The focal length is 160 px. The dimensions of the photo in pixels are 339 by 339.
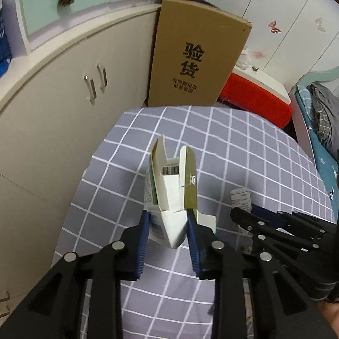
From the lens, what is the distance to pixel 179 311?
0.136 metres

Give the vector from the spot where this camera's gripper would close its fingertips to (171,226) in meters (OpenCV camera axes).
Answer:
(0.004, -0.003, -0.033)

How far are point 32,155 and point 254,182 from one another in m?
0.473

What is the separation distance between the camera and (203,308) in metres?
0.140

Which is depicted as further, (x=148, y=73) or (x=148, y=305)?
(x=148, y=73)

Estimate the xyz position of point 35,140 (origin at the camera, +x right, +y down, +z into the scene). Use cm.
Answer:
(-32.0, -7.2, 27.9)

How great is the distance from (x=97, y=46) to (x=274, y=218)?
56.3 cm

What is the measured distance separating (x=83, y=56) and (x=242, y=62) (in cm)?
120.2

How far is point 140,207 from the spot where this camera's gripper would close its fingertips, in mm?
63

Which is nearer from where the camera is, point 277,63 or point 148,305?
point 148,305

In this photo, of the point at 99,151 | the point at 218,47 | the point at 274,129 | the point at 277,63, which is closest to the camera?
the point at 99,151

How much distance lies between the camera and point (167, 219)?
96mm

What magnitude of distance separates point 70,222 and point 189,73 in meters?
0.926

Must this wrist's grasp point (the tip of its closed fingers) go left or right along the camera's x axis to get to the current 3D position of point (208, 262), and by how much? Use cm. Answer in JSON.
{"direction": "right", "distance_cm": 2.2}

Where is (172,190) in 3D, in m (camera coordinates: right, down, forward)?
(0.002, 0.014, 0.103)

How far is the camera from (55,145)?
14.55 inches

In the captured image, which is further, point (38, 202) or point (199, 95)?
point (199, 95)

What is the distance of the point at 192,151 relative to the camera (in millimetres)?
125

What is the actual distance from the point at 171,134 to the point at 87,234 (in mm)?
176

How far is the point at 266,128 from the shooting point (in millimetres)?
283

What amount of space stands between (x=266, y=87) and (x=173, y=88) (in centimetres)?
79.1

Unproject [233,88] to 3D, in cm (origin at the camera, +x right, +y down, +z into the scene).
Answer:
(52.1, -66.1, 112.3)

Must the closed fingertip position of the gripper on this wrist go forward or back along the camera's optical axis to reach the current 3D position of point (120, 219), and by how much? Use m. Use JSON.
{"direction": "forward", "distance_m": 0.044}

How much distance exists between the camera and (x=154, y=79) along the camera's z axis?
0.909 m

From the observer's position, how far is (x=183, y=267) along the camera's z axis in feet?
0.530

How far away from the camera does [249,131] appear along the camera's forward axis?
0.268 m

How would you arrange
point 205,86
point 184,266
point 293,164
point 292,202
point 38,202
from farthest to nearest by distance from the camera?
1. point 205,86
2. point 38,202
3. point 293,164
4. point 292,202
5. point 184,266
